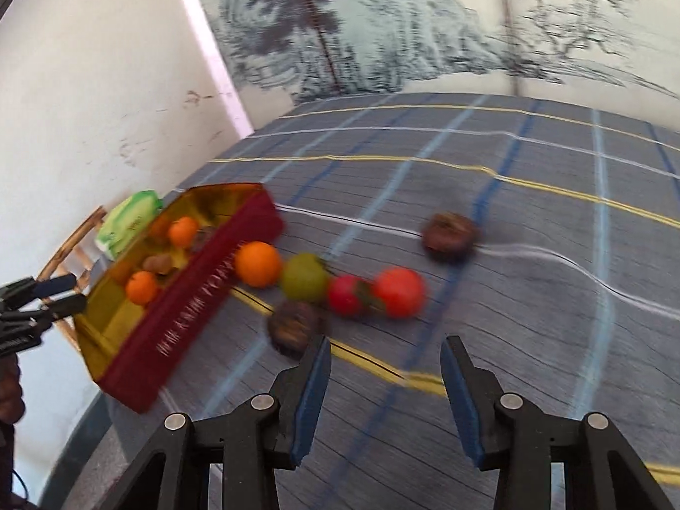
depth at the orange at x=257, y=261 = 21.9 cm
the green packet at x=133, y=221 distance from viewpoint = 37.3 cm
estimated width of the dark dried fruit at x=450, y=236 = 3.8 cm
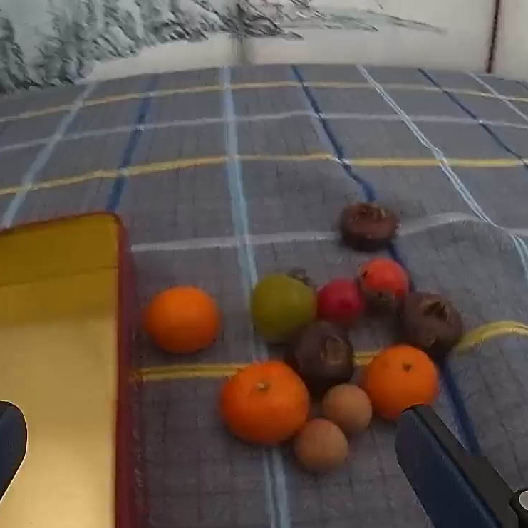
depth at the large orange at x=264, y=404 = 20.7 cm
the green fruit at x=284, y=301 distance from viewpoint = 25.5 cm
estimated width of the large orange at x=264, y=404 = 4.5 cm
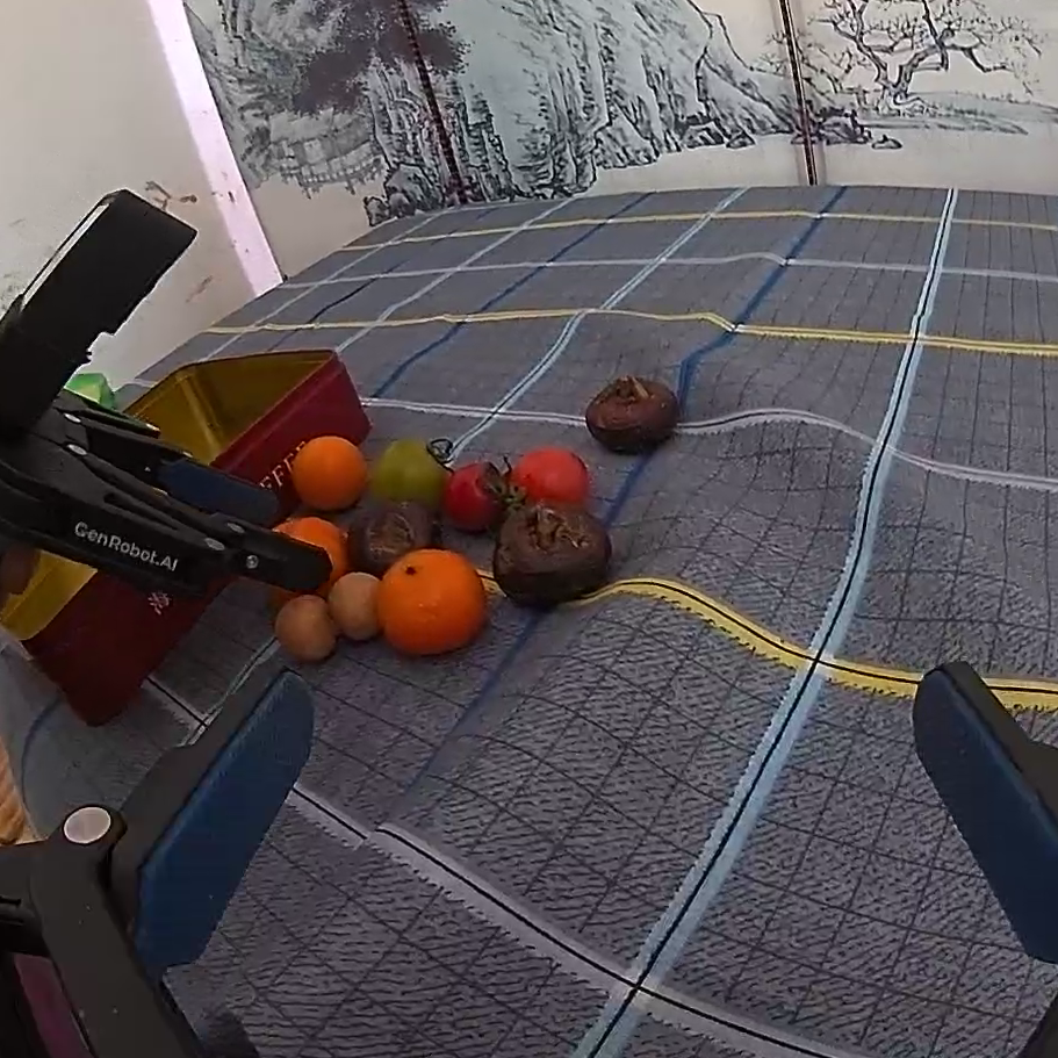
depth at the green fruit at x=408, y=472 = 29.4 cm
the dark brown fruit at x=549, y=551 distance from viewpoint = 24.5 cm
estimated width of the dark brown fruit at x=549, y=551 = 4.1 cm
